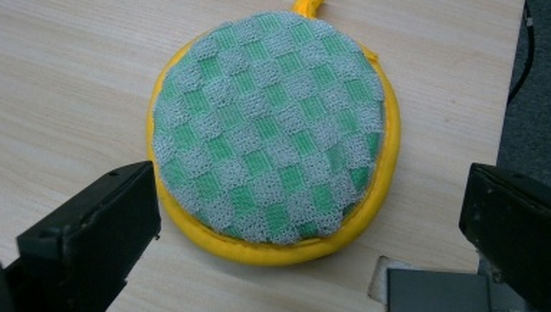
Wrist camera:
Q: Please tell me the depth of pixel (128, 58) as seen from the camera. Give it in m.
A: 0.178 meters
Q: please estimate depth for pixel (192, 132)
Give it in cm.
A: 13.1 centimeters
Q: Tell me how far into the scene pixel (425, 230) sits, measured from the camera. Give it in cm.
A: 14.7 centimeters
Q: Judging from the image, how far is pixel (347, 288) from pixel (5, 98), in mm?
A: 209 millimeters
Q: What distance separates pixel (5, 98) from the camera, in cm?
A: 17.6 centimeters
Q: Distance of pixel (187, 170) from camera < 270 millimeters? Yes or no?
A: Yes
